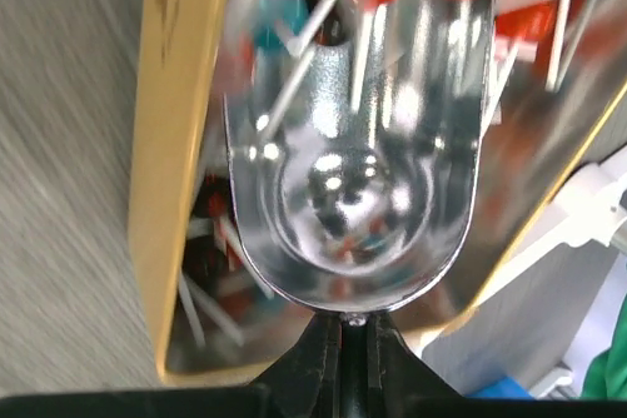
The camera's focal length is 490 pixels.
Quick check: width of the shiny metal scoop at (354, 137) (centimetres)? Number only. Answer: 7
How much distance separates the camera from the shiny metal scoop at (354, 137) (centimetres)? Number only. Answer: 13
